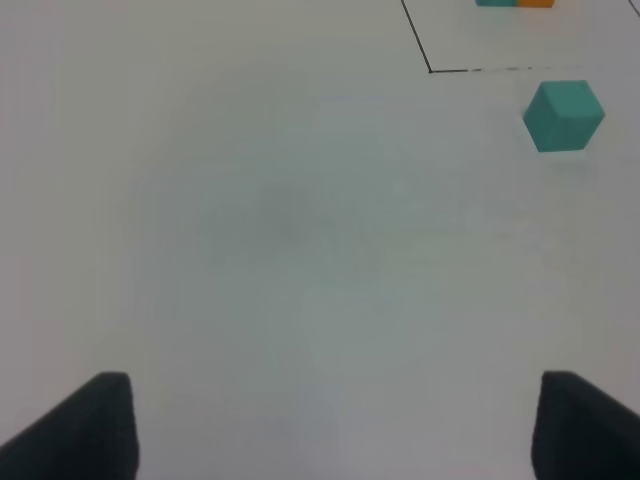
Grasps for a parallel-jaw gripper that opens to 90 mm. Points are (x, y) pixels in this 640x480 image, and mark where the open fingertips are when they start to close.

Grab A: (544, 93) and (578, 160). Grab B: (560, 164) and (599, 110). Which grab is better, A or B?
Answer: A

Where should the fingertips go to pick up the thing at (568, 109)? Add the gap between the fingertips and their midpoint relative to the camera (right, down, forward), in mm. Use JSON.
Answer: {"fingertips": [[520, 128], [599, 130]], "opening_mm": 68, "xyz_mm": [192, -93, 500]}

